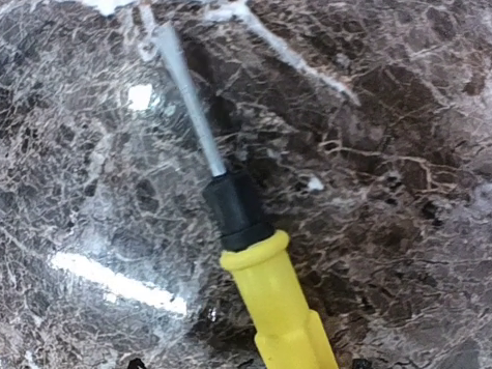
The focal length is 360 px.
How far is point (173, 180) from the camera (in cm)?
10.7
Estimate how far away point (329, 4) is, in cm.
8.9
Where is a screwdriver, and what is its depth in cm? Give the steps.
Pixel: (292, 341)
Opposite edges: (222, 253), (281, 230)
Size in the image = sqrt((281 - 222)^2 + (253 - 230)^2) = 63 px
Actual size ≈ 1.6 cm
Depth = focal length * actual size / size in the image = 360 * 1.6 / 63 = 9.1 cm
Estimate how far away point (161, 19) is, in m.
0.10
